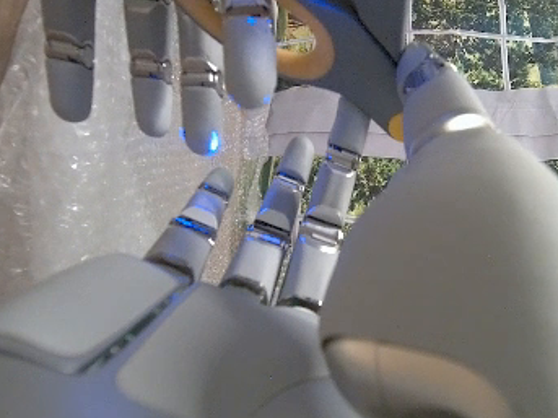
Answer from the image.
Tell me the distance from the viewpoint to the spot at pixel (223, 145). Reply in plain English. Roughly 60.8 centimeters from the viewpoint.
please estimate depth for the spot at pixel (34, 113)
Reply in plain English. I'd say 26.0 centimeters.
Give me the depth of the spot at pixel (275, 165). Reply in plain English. That's 69.7 centimeters.
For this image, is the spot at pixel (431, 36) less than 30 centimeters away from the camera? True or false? false
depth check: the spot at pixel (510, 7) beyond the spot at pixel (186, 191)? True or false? true
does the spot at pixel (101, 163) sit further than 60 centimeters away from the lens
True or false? false
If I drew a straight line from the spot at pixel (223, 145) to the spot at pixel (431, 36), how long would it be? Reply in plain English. Around 48.4 centimeters.
